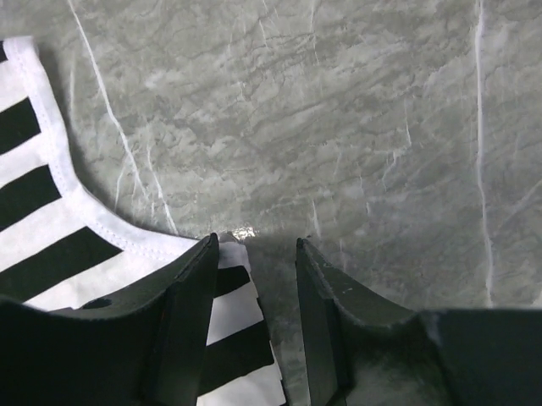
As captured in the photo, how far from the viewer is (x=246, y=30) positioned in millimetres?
164

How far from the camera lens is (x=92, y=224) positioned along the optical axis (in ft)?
0.536

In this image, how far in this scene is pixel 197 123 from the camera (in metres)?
0.163

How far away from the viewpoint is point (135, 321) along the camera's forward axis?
0.198 feet

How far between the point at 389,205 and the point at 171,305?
10.8 centimetres

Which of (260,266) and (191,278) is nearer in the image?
(191,278)

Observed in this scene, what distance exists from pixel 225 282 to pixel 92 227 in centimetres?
7.2

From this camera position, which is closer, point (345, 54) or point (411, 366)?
point (411, 366)

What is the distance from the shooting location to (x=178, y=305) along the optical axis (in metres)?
0.086

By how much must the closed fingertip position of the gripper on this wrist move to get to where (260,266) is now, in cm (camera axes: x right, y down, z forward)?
(0.1, 1.1, 0.6)

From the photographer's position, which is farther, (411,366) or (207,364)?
(207,364)

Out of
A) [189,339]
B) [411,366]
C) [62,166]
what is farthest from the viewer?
[62,166]

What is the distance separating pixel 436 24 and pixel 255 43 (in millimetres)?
86

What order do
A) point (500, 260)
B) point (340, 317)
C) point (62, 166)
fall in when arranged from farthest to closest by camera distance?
point (62, 166) > point (500, 260) > point (340, 317)

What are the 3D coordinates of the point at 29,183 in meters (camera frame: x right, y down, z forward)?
(-0.123, -0.011, 0.168)

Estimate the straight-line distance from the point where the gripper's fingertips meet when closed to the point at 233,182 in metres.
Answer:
0.033

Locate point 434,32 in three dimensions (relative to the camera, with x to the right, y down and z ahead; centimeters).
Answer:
(7.7, -8.1, 15.4)

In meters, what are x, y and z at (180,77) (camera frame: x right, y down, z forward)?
(-0.045, -0.064, 0.166)

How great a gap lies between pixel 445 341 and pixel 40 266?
0.618 ft

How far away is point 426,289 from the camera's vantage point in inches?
5.79

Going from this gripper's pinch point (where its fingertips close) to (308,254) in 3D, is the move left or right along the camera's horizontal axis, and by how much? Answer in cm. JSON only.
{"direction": "right", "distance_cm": 2.0}

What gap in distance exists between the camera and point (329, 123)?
0.157 meters

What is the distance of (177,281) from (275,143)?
8.8cm

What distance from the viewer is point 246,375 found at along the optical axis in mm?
153

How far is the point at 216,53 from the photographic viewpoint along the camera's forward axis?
165 mm

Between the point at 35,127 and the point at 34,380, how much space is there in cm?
17.0

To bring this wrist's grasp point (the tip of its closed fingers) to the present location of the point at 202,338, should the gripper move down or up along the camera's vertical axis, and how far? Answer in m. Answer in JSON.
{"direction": "down", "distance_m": 0.030}
